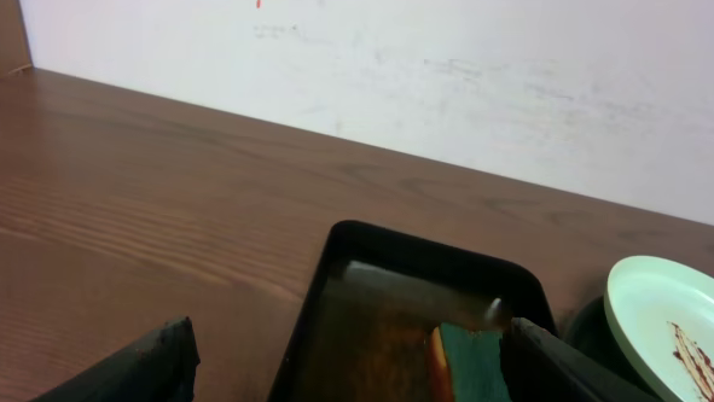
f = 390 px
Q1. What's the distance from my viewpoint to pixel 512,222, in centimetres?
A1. 50.2 centimetres

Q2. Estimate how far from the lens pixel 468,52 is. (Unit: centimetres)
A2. 51.7 centimetres

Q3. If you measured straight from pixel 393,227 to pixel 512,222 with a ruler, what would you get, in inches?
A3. 6.8 inches

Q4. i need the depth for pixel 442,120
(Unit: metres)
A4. 0.569 metres

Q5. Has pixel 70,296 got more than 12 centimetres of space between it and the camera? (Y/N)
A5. Y

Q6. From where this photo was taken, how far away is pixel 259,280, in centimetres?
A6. 32.7 centimetres

